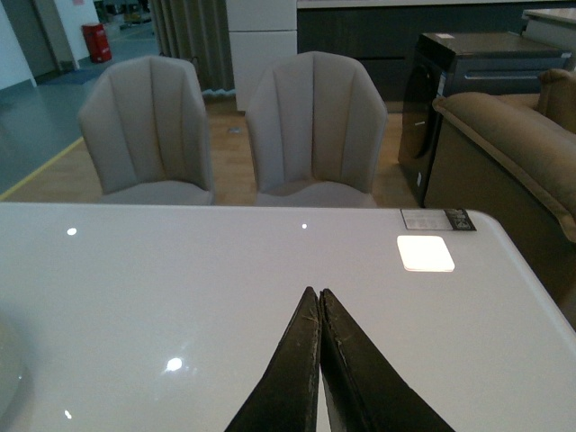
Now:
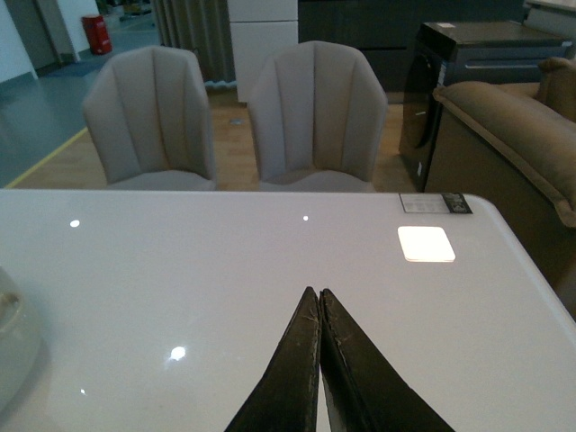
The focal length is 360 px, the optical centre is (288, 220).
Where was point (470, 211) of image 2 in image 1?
[474, 228]
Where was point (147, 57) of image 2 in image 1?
[144, 67]
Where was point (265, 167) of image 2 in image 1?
[263, 178]
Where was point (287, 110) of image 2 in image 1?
[286, 120]
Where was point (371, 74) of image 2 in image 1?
[370, 85]
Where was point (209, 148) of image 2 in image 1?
[206, 159]
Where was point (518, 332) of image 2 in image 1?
[527, 357]
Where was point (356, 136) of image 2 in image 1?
[356, 147]
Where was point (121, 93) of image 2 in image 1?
[118, 102]
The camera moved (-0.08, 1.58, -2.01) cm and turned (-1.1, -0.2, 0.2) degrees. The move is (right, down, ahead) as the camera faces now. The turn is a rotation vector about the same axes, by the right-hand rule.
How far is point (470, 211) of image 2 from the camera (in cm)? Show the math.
Same point in image 1: (474, 228)
Lens distortion: small
Corrected for the turn = (474, 228) rotated by (1.1, 0.2, -0.2) degrees = (476, 220)
Disparity in y = 220 - 211 = 9 px, too small to triangulate
Depth by eye ≈ 75.5 cm
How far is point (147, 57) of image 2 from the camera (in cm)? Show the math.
Same point in image 1: (144, 67)
Lens distortion: small
Corrected for the turn = (144, 67) rotated by (1.1, 0.2, -0.2) degrees = (144, 60)
Disparity in x = 144 - 147 = -3 px, too small to triangulate
Depth by eye ≈ 116.1 cm
